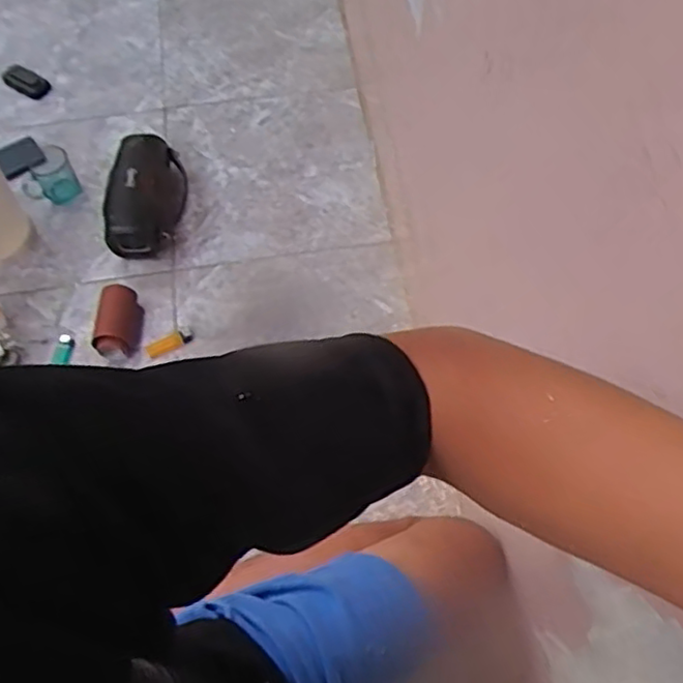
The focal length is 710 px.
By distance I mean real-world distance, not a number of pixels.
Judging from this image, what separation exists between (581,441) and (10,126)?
1433 mm

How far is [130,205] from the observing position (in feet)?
3.921

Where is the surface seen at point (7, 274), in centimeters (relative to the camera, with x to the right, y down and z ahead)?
(-58.1, -11.6, 123.7)

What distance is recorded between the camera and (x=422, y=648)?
0.670 meters

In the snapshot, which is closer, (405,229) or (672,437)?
(672,437)

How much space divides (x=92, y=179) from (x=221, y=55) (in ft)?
1.257

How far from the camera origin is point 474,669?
902mm

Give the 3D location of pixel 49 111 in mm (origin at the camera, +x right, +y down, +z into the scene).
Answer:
(-567, -447, 1378)

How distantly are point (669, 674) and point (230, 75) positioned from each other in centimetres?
132.1

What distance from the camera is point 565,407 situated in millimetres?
284

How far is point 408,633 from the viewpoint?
662 mm

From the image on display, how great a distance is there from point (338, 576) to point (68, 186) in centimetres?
94.0

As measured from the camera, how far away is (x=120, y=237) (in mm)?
1193

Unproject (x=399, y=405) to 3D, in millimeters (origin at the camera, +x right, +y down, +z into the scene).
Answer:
(26, 28, 314)

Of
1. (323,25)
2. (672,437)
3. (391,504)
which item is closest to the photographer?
(672,437)

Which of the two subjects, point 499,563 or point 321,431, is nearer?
point 321,431

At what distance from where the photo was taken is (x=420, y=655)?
0.668 metres

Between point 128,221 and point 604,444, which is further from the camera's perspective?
point 128,221

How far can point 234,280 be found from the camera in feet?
4.164

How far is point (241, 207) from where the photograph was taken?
128.8 centimetres

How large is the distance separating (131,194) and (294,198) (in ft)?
0.954

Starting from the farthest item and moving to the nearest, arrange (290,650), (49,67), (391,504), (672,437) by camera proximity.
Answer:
(49,67) > (391,504) > (290,650) > (672,437)

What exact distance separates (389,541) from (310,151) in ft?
2.785
